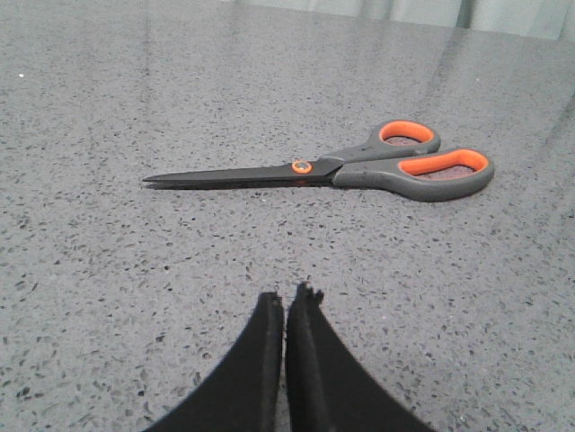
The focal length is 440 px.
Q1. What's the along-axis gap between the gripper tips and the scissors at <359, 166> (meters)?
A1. About 0.139 m

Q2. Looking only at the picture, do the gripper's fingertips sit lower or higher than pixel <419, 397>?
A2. Higher

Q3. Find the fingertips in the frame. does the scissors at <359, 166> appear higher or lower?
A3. Higher

